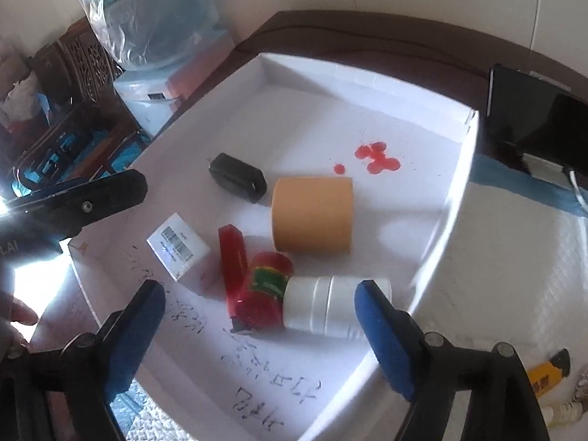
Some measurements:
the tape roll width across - 45 mm
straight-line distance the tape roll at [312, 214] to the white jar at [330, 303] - 48 mm
